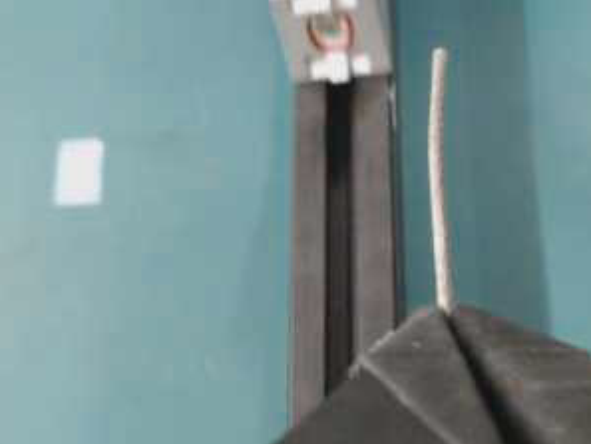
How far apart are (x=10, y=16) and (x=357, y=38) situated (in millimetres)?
123

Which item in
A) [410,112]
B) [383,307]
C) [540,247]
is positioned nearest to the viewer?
[383,307]

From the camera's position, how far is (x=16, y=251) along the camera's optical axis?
0.975 ft

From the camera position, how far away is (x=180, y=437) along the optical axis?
0.264 metres

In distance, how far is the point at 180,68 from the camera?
317mm

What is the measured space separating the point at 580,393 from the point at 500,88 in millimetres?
194

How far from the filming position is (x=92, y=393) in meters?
0.273

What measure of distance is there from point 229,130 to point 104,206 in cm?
3.4

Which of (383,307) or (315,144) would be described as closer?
(383,307)

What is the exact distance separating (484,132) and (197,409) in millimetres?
89

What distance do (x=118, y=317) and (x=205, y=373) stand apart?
2.5 centimetres

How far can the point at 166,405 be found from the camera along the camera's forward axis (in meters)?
0.269

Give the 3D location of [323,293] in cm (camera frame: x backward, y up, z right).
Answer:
(-23.4, -1.3, 0.5)

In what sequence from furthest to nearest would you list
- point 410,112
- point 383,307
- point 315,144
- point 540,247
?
1. point 410,112
2. point 540,247
3. point 315,144
4. point 383,307

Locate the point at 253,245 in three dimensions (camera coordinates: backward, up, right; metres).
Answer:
(-0.286, -0.005, -0.009)

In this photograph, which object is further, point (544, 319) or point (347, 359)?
point (544, 319)

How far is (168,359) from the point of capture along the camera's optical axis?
0.901 feet

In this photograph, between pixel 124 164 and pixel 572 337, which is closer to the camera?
pixel 572 337

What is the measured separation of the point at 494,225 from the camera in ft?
0.910

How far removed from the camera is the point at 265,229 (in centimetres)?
28.7

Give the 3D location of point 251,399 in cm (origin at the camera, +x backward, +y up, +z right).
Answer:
(-26.6, -3.7, -0.9)

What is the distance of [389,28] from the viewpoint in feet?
0.833

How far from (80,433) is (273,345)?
0.044 metres
